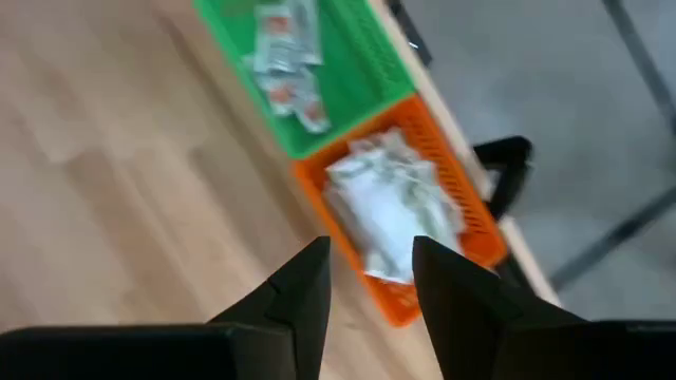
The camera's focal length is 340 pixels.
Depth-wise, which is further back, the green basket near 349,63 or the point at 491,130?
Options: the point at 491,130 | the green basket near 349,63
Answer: the point at 491,130
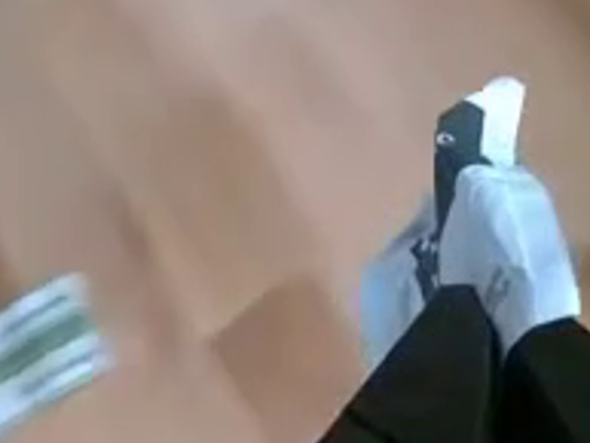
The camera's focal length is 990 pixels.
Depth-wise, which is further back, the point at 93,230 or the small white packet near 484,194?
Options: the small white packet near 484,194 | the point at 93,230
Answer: the point at 93,230
